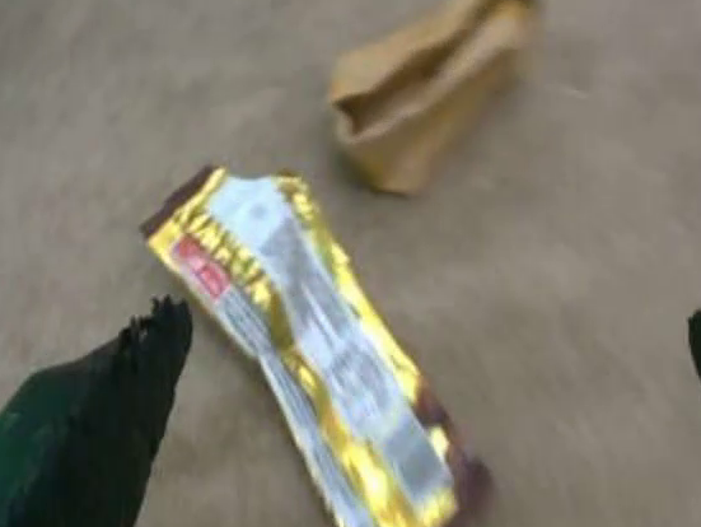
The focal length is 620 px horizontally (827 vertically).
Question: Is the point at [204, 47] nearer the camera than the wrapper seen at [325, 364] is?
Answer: No

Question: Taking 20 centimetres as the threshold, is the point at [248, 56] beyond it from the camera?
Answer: Yes

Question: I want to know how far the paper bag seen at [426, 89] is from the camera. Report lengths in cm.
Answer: It's 39.9 centimetres away.

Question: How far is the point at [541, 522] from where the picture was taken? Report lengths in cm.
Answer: It's about 33.7 centimetres away.

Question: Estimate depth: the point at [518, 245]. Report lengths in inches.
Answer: Its depth is about 16.1 inches.

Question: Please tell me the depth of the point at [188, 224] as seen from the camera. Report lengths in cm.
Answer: I'd estimate 35.3 centimetres.

